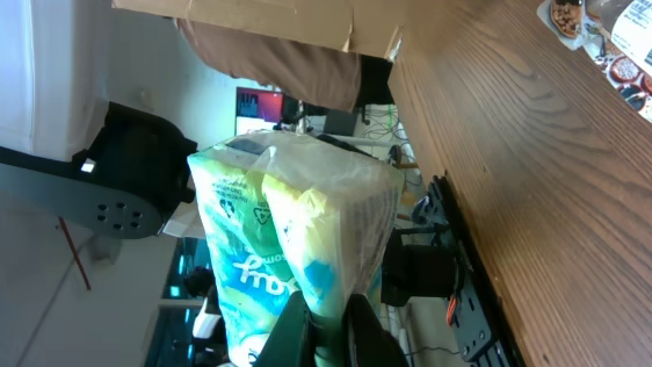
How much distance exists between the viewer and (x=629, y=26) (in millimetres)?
246

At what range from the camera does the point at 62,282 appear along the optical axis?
4005 millimetres

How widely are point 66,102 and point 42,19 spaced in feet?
0.171

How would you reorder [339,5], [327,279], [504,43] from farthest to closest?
[339,5], [504,43], [327,279]

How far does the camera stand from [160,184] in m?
0.295

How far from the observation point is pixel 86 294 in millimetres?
4150

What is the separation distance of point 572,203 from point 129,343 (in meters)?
4.672

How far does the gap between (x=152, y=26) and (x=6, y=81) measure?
15.100 feet

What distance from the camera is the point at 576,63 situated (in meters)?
0.337

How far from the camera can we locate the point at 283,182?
0.088m

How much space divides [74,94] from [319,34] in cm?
66.9

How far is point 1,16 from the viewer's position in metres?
0.210

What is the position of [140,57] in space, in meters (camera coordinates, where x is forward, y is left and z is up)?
(4.163, 2.033, 1.388)

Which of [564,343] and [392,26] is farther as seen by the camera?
[392,26]

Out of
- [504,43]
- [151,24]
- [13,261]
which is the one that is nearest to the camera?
[504,43]

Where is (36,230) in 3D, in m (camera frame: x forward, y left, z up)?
(3.812, 2.863, -0.464)

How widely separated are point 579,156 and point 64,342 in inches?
185.16

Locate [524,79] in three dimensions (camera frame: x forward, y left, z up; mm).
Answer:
(406, -222, 116)

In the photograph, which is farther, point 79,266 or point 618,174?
point 79,266

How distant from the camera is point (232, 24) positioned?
2.623 ft

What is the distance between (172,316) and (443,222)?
451.7 cm

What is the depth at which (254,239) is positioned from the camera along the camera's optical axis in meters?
0.103

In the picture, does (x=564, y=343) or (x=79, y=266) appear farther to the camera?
(x=79, y=266)
